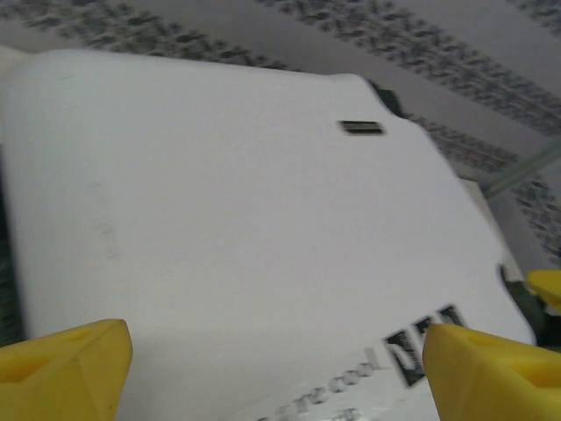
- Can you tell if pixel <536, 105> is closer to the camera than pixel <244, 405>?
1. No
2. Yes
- 1
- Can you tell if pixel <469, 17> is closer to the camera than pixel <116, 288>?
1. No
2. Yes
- 1
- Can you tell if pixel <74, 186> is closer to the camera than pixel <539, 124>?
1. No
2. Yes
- 2
